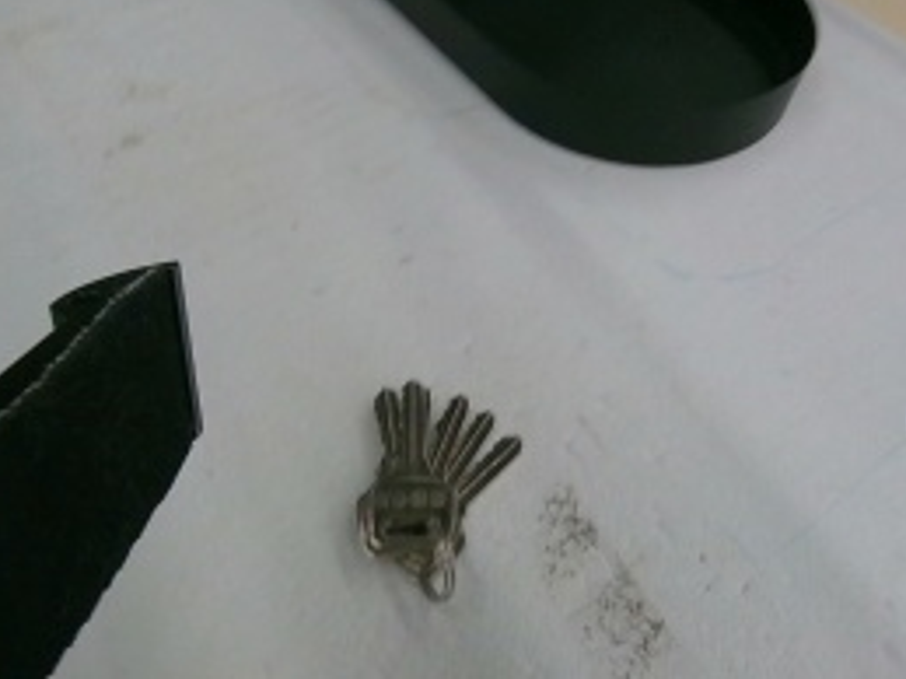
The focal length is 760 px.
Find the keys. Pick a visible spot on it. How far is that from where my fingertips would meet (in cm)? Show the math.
Where the fingertips would meet: at (530, 316), depth ≈ 11.2 cm
Keys: at (428, 477), depth ≈ 21.6 cm
Forward = object depth − fingertip depth = 21.6 − 11.2 = 10.4 cm
Right of the fingertips ≈ -2.1 cm
Down from the fingertips ≈ 5.4 cm
Total distance = √(forward² + right² + down²) = √(10.4² + (-2.1)² + 5.4²) = 11.9 cm
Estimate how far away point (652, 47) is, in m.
0.361
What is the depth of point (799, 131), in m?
0.332
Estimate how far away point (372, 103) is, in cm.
32.8
